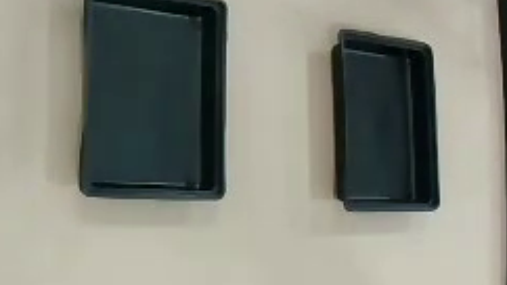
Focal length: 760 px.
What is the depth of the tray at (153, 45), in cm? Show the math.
Real size: about 12.9 cm
Edge pixels: (85, 88), (224, 90)
Apparent size = sqrt((224 - 85)^2 + (90 - 88)^2) = 139 px
Distance = focal length * real size / apparent size = 760 * 12.9 / 139 = 70.5 cm
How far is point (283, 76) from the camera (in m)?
0.75
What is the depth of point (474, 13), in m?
0.89
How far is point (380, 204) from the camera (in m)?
0.77
